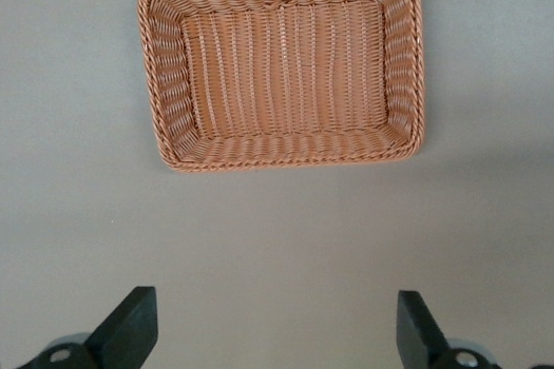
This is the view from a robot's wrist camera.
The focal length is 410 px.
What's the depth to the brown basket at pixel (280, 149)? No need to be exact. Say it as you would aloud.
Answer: Fifty-five centimetres.
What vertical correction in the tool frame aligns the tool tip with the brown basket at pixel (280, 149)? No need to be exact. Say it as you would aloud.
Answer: Up four centimetres.
